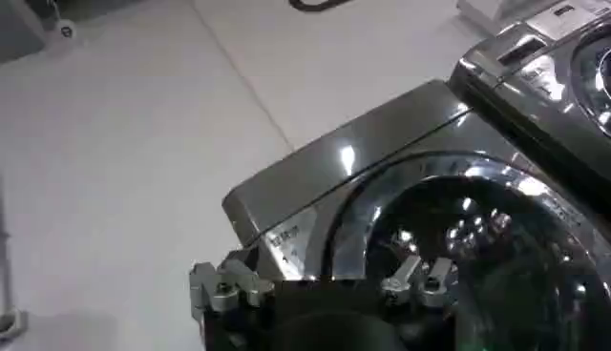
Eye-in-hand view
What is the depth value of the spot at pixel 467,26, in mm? Around 2135 mm.
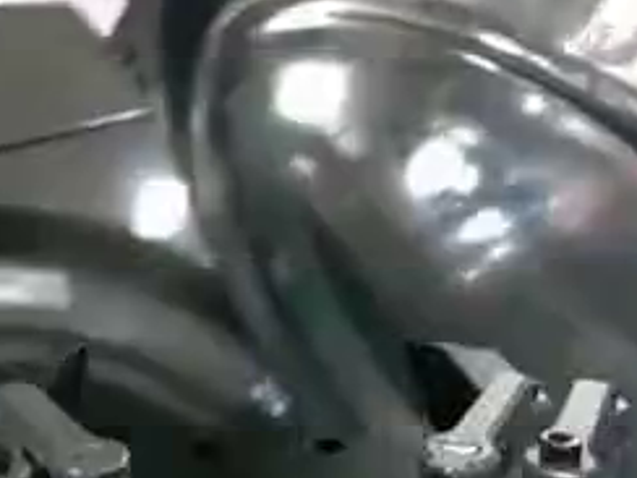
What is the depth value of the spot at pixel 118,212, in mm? Around 570 mm.
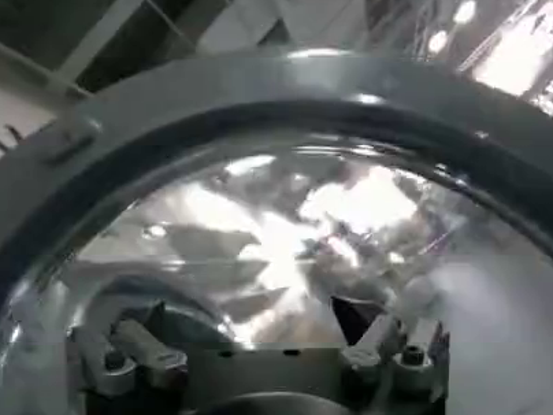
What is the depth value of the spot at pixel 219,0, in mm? Around 5158 mm.
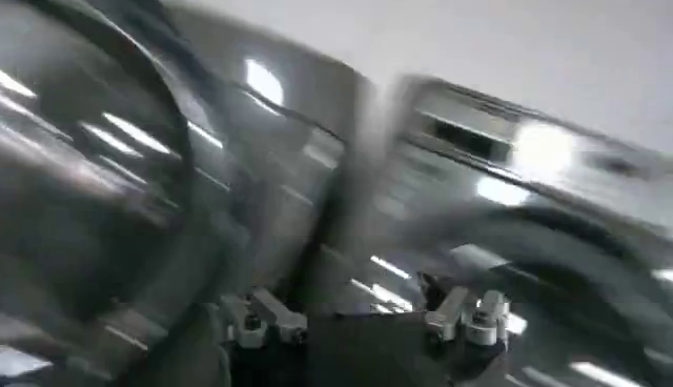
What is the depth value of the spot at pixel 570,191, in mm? Around 547 mm.
